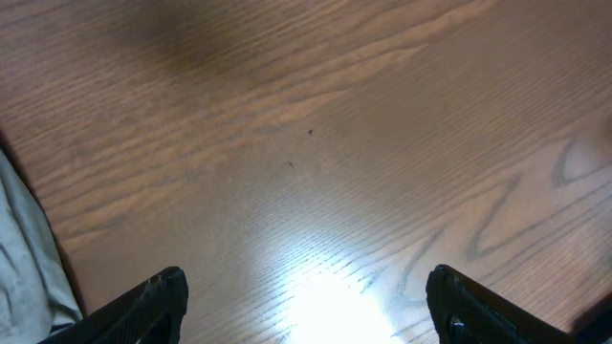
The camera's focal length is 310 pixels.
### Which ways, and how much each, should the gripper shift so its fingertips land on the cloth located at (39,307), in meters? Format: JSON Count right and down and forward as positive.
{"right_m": -0.211, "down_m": 0.130, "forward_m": 0.100}

